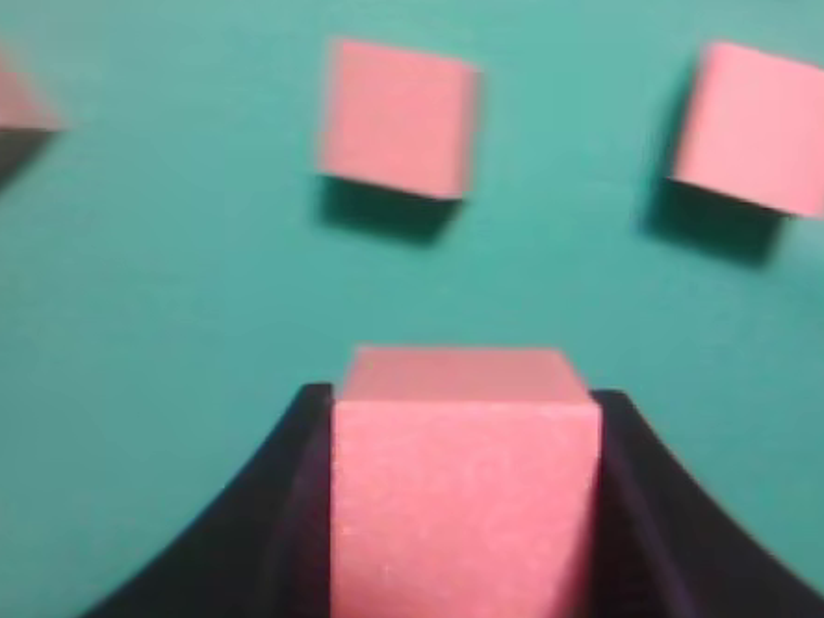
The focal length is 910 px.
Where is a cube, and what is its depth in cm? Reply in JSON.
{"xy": [769, 123], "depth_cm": 19.0}
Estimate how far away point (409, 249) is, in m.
0.221
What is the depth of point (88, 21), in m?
0.223
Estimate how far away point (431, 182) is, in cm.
19.7
